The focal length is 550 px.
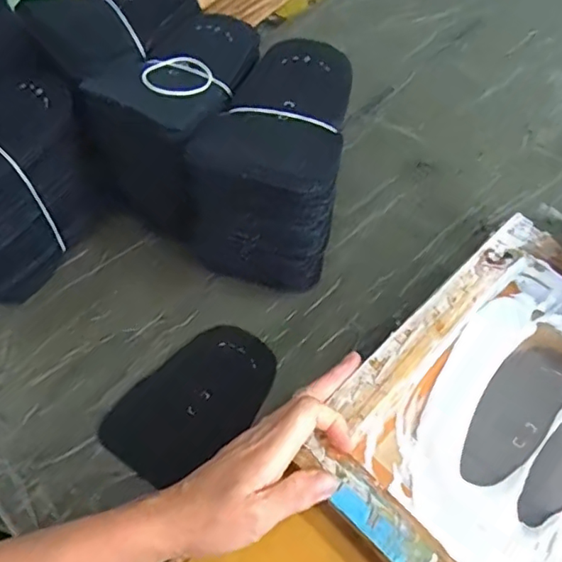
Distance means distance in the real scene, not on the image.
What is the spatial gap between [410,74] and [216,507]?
0.56m

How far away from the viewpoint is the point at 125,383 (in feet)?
1.53

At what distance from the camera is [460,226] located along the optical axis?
557 millimetres

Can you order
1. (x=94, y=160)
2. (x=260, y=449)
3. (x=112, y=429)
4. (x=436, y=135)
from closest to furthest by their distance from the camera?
(x=260, y=449) → (x=112, y=429) → (x=94, y=160) → (x=436, y=135)

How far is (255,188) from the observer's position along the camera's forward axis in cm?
40.4

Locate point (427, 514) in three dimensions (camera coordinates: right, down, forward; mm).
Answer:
(95, 151, 359)

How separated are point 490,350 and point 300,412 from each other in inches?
6.43

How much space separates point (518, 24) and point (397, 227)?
0.37 meters

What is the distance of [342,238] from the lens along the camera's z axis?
0.55m

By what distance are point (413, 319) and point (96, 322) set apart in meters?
0.28

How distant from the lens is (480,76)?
670 millimetres

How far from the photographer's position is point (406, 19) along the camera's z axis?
73.2 cm

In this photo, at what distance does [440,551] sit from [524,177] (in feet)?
1.33

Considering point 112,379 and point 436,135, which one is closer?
point 112,379

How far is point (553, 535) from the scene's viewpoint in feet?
1.13

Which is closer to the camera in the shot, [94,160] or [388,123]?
[94,160]

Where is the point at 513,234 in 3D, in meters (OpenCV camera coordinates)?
(0.185, -0.037, 0.440)

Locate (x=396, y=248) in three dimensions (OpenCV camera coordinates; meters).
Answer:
(0.113, -0.032, 0.542)

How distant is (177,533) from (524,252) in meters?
0.32

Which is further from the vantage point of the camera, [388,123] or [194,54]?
[388,123]

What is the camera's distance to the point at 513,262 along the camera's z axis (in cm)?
42.8

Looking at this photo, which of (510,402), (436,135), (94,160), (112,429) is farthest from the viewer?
(436,135)

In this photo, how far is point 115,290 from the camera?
519 mm
